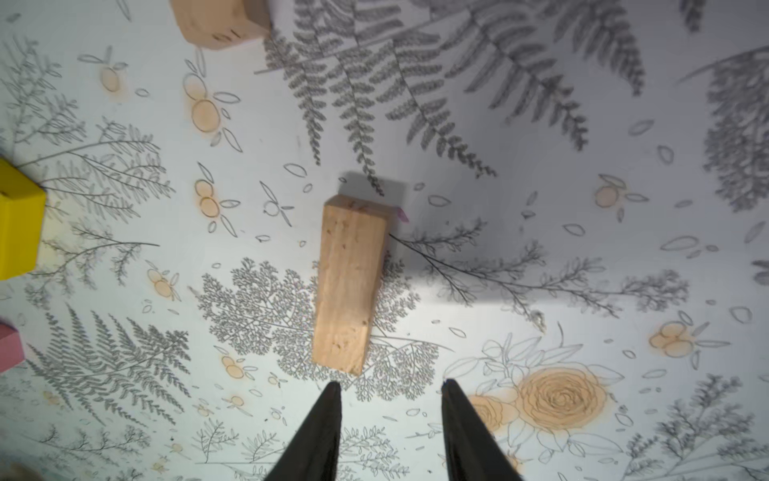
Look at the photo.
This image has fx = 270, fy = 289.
In the pointing direction, the distance still to close between the jaws and the lone tan block is 1.1 inches.
To aim directly at the lone tan block, the end effector must shift, in its own camera frame, up.
Measured left/right from the fingertips, the lone tan block sits 0.7 inches left.
